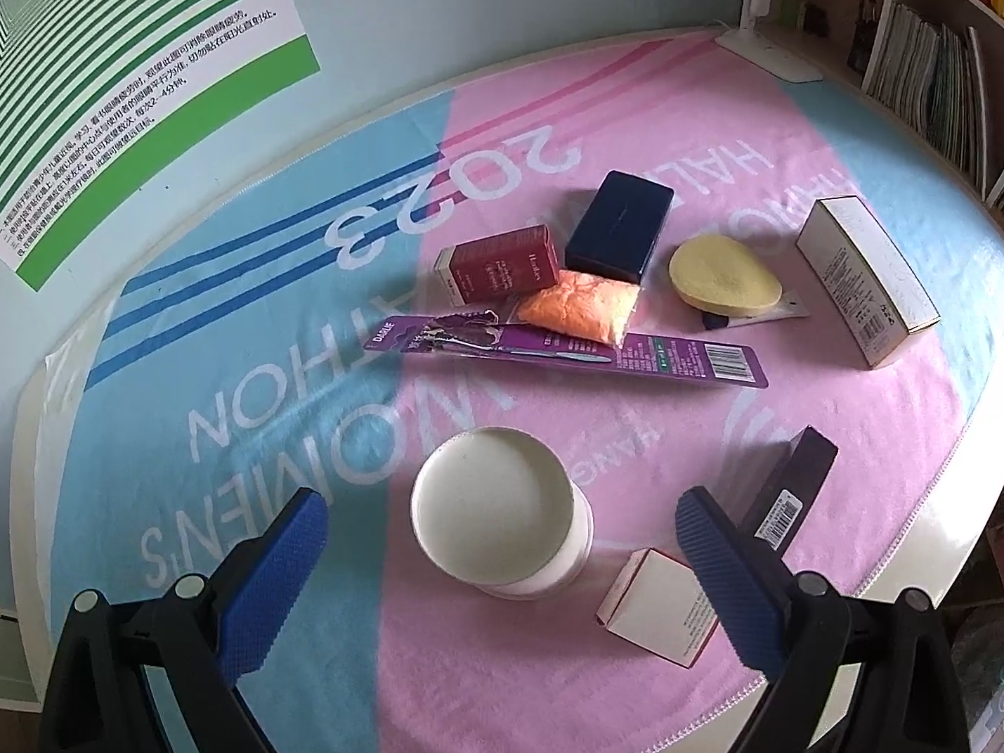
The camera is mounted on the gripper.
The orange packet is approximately 5.5 cm in width.
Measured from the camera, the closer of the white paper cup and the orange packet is the white paper cup.
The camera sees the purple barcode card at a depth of 22.9 cm.
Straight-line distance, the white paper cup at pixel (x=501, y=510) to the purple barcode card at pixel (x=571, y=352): 11.9 cm.
